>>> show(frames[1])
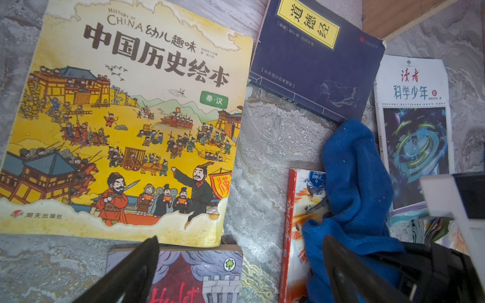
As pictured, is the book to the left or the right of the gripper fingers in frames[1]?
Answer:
Right
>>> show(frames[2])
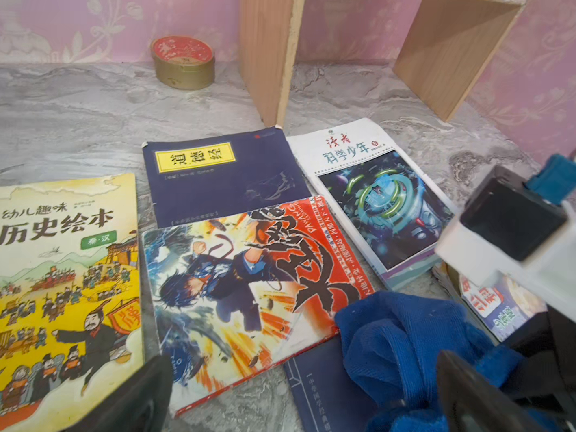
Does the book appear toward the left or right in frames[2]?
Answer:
Right
